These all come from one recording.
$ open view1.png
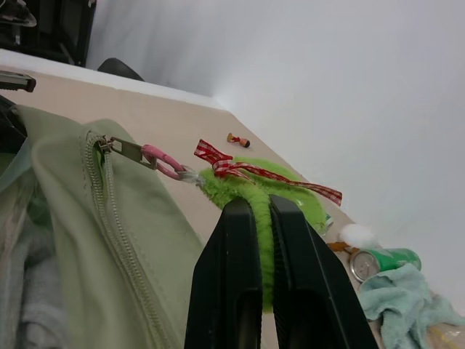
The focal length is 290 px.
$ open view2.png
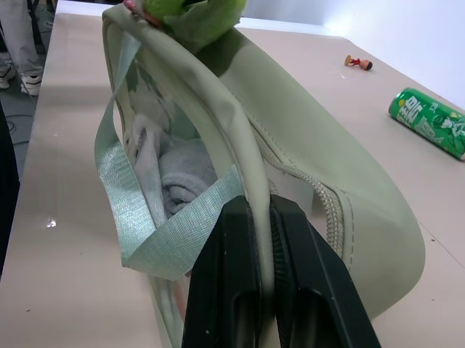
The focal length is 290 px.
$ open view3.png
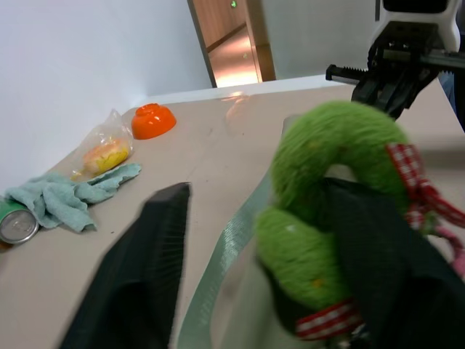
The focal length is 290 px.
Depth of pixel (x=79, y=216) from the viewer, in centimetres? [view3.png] about 42.2 cm
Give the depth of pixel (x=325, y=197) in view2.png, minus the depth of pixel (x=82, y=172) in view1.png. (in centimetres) -7.6 cm
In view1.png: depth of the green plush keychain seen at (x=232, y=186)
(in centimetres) about 10.1 cm
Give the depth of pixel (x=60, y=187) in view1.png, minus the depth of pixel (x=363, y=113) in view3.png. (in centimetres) 7.1 cm
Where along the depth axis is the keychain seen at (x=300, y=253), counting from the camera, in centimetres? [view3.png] about 9.4 cm
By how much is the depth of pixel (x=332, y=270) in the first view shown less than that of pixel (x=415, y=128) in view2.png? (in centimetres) 40.6 cm
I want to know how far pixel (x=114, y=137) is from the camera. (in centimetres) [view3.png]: about 58.8 cm
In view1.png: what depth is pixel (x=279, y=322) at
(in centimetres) about 6.8 cm
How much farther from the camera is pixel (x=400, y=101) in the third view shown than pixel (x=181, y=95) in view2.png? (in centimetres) 7.4 cm
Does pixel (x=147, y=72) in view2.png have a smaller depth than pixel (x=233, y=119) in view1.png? yep
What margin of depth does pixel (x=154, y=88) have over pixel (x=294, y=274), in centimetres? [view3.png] about 87.8 cm
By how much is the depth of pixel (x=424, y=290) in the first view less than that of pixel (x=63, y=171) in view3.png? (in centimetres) 14.1 cm
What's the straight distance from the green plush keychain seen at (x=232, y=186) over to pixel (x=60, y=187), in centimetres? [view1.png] about 12.1 cm
